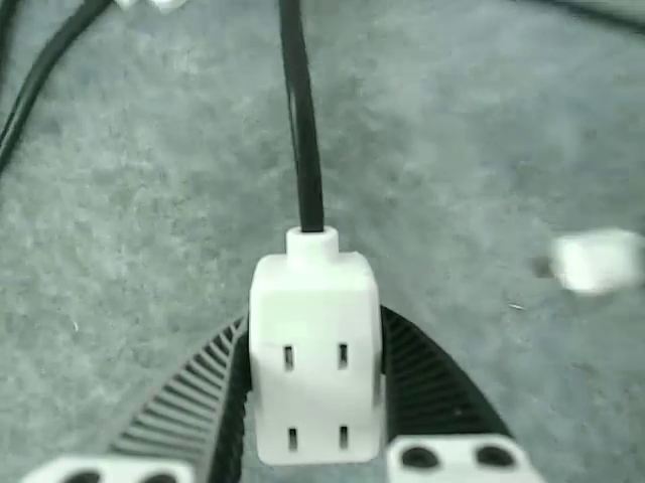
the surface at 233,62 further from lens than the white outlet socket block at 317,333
yes

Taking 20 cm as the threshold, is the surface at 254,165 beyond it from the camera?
no

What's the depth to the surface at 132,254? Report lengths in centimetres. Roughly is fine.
Close to 14 cm.

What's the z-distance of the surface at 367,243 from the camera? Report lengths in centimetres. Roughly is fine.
Roughly 15 cm from the viewpoint.

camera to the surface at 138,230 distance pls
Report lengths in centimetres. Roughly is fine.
About 14 cm from the camera.

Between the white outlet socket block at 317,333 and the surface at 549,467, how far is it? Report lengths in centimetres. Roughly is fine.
Close to 14 cm.

